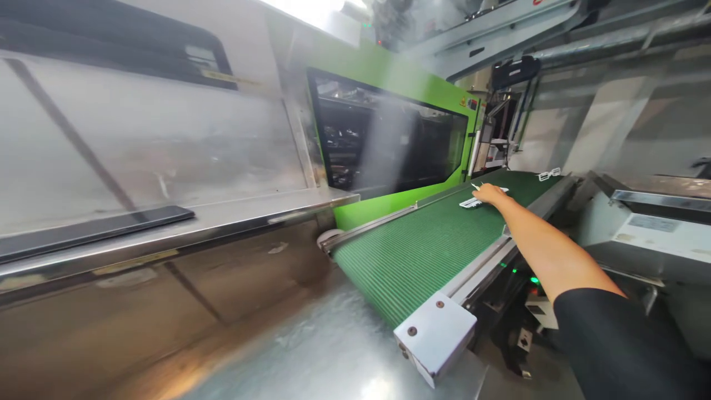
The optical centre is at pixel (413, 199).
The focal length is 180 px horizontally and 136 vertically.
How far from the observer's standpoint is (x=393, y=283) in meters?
0.342

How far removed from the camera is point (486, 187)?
0.532 m

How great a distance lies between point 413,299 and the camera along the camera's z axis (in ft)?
1.001

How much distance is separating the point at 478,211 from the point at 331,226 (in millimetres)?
498

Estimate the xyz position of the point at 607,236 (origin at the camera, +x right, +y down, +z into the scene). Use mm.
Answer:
(565, 143, 513)

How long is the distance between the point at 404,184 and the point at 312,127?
75.9cm

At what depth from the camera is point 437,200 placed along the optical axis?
69.0cm

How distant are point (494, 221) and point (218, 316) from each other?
2.648ft

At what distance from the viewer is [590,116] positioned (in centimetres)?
214.7

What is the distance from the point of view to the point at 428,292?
31.2 centimetres

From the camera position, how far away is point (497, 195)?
1.546 feet

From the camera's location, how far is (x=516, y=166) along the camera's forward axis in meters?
2.959

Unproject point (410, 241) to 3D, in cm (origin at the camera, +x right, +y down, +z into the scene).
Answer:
(-0.8, 14.6, 46.5)

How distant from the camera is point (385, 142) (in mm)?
1029

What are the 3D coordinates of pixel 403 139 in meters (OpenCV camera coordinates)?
(-0.052, -0.459, 1.010)

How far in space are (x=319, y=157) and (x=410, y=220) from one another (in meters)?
0.351
